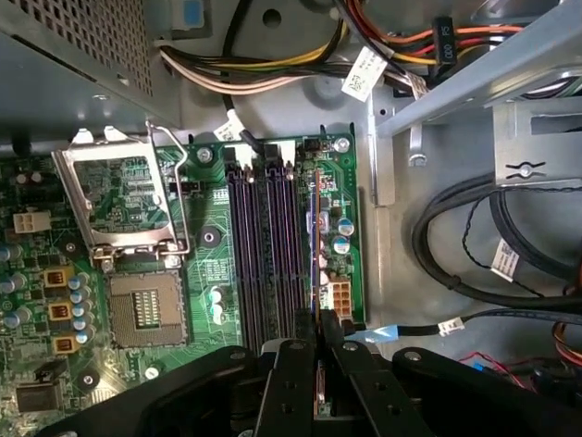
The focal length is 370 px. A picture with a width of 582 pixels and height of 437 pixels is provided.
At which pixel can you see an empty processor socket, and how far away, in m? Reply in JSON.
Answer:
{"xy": [146, 306], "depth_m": 0.197}

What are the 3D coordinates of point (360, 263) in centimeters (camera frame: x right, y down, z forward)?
(3.8, 2.5, 20.2)

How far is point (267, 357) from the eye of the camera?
11.7 cm

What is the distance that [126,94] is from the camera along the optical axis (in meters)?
0.131

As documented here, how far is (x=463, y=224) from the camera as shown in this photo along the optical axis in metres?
0.212

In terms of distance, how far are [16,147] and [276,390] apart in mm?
199

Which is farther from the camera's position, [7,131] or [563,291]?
[563,291]

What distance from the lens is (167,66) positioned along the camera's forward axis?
0.603 ft

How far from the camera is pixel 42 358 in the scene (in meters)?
0.200

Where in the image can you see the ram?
(315,247)

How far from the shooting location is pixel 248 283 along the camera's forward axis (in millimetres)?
193

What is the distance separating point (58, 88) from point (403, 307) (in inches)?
7.73

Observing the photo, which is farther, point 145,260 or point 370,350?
point 145,260

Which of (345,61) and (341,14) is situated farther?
(345,61)

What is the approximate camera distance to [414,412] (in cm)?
7.8

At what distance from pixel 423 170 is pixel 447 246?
0.047 m

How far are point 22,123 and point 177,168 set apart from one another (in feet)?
0.216

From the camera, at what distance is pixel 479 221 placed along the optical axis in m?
0.212

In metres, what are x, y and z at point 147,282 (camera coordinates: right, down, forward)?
(-0.077, 0.035, 0.196)
